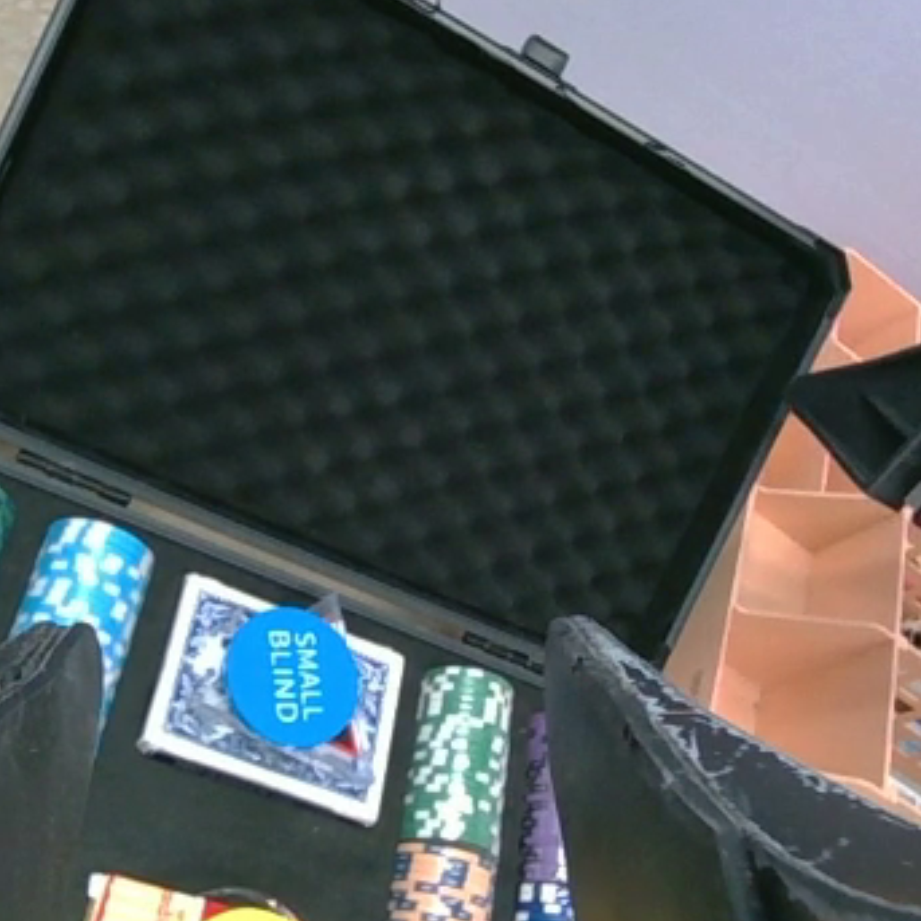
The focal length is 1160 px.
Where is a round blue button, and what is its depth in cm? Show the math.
Pixel: (294, 683)
Endpoints: (269, 610), (314, 745)
Span in pixels = √((314 − 269)² + (745 − 610)²) = 142 px
True span ≈ 4.9 cm
Distance from the camera = focal length × true span ÷ span in pixels = 1160 × 4.9 ÷ 142 = 40.0 cm
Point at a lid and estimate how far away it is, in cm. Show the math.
Pixel: (342, 285)
Endpoints: (271, 538), (495, 47)
Span in pixels = √((495 − 271)² + (538 − 47)²) = 540 px
True span ≈ 20.6 cm
Distance from the camera = focal length × true span ÷ span in pixels = 1160 × 20.6 ÷ 540 = 44.3 cm
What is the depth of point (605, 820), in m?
0.112
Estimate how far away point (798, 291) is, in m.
0.496
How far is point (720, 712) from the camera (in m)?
0.584
